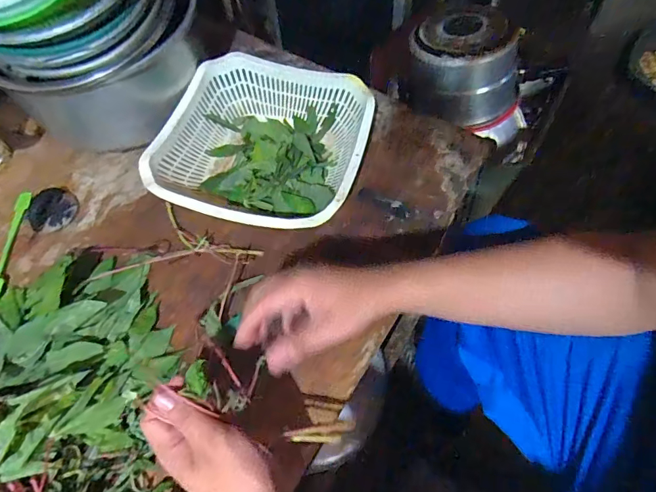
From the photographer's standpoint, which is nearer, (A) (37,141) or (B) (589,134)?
(A) (37,141)

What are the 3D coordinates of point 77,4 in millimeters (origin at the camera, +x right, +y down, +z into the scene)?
(-307, -299, 527)

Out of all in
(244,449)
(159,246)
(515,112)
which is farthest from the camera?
(515,112)

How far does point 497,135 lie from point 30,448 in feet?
3.180

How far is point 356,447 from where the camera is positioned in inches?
33.09

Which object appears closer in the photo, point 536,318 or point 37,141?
point 536,318

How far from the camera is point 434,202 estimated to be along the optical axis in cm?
64.2

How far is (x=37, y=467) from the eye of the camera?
0.427 meters

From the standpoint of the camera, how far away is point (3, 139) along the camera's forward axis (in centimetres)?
70.1

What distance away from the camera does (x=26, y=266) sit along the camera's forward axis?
1.988 feet

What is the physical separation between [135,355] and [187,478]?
0.715 ft

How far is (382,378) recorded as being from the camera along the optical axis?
2.819ft

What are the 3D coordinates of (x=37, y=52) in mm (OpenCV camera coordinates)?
(-340, -229, 509)

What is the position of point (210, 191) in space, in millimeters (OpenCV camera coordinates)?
(-173, -83, 636)

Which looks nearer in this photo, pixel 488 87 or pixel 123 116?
pixel 123 116

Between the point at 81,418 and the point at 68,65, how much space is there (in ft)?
1.339

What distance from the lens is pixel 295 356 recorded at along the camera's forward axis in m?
0.387

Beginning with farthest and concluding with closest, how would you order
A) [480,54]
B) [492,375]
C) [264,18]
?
1. [264,18]
2. [480,54]
3. [492,375]

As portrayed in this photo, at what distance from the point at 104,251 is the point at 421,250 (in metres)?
0.448

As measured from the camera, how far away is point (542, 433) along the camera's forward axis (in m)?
0.454

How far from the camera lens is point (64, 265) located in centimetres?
54.4

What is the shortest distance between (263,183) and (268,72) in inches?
7.64

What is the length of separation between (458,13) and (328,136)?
46.8 centimetres
